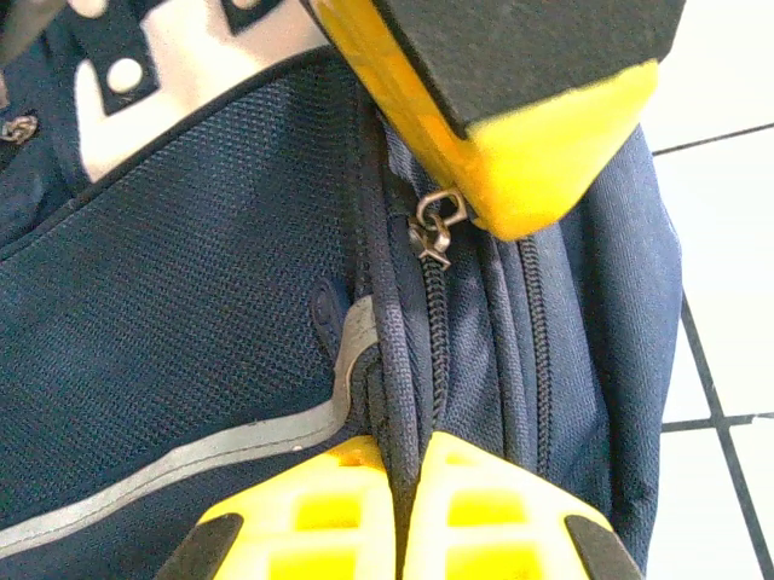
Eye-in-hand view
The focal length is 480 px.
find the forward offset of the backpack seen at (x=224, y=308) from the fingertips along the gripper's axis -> Approx. 1.7 in
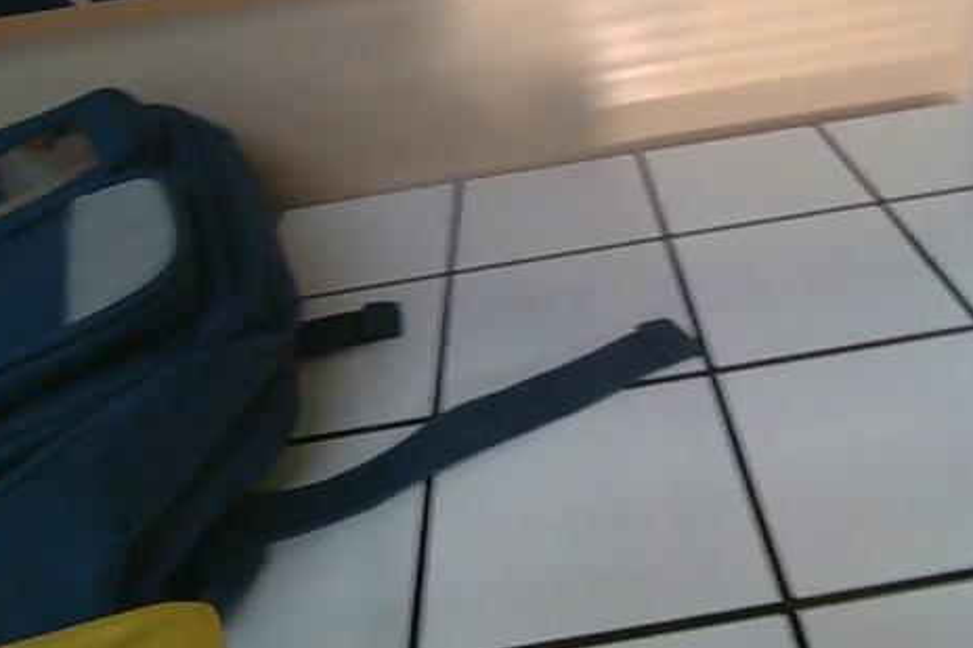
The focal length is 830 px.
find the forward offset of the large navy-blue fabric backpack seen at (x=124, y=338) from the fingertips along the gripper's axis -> Approx. 5.6 in
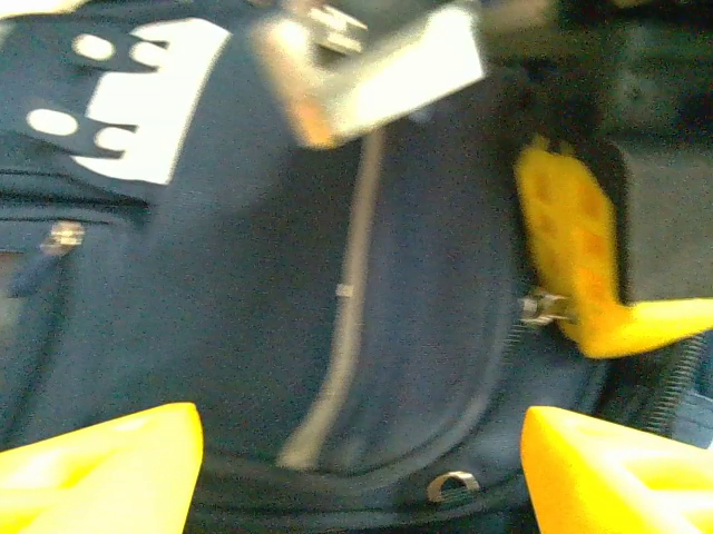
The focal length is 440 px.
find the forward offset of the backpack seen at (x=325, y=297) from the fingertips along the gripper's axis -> Approx. 2.9 in
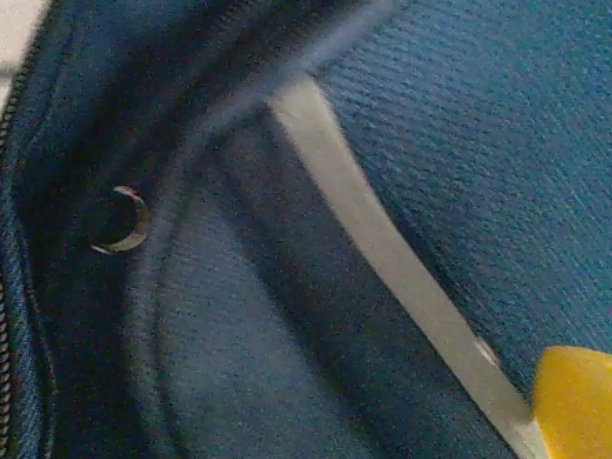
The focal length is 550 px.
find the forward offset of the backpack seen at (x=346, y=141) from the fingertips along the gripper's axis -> Approx. 1.1 in
